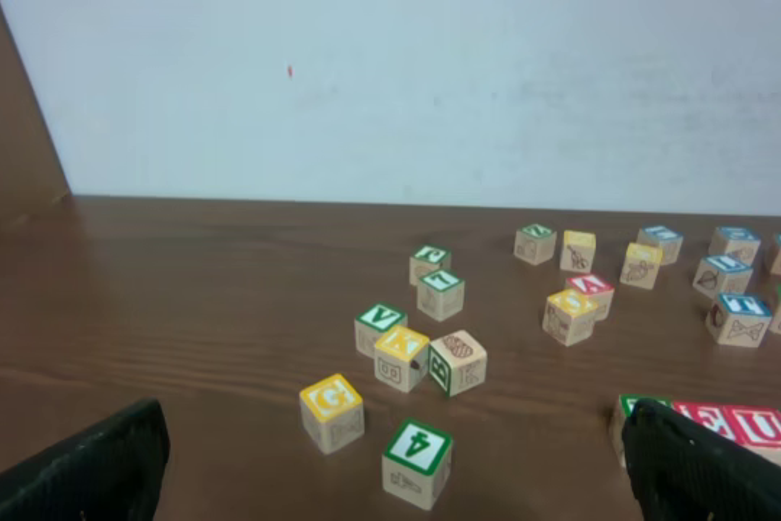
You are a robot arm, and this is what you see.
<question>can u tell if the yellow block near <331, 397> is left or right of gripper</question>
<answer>Left, as far as I can tell.</answer>
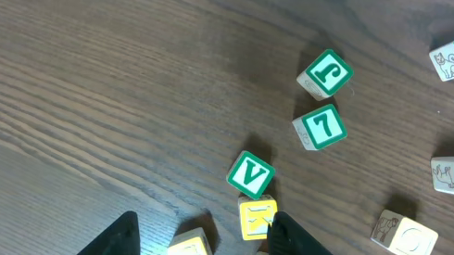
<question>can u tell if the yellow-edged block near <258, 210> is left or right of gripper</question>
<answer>Right, as far as I can tell.</answer>
